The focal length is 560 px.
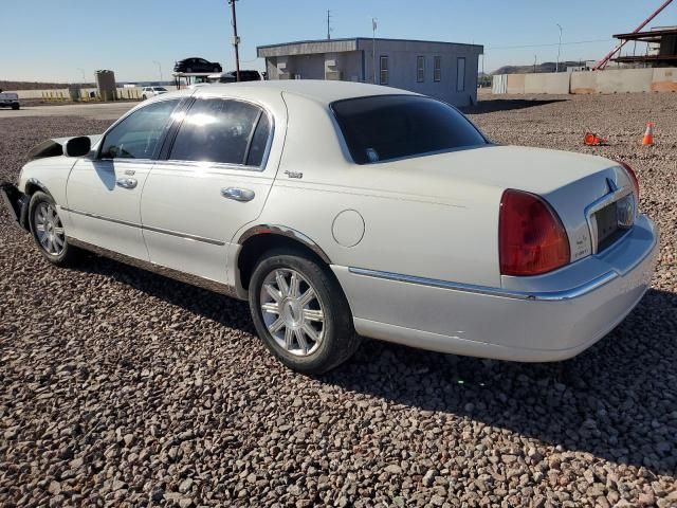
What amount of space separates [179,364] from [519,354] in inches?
81.5

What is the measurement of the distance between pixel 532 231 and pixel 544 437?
103 cm

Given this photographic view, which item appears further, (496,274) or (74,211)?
(74,211)

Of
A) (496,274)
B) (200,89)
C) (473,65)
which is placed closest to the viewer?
(496,274)

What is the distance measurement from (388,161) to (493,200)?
79cm

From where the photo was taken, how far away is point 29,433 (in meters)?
2.88

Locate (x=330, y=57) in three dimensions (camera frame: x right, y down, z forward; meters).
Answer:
(-0.42, -10.27, 29.50)

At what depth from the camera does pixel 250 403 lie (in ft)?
10.1

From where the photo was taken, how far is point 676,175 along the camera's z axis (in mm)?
8734

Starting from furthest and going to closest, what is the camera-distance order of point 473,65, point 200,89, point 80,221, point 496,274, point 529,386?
point 473,65, point 80,221, point 200,89, point 529,386, point 496,274

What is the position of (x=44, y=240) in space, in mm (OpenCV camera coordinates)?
(-2855, -129, 5484)

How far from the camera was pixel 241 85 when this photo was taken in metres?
3.87

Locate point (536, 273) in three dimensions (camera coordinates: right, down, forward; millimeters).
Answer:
(863, 85, 2453)

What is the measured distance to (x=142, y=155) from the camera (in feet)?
13.6

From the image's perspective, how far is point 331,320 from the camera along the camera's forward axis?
3057 millimetres

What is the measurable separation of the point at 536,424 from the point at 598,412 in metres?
0.34

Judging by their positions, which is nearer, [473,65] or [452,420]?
[452,420]

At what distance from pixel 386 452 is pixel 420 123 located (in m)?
2.05

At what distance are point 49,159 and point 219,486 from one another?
12.9ft

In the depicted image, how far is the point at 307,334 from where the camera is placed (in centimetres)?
329

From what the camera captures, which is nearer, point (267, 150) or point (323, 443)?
point (323, 443)

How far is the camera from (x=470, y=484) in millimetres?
2436

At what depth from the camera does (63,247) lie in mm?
5227
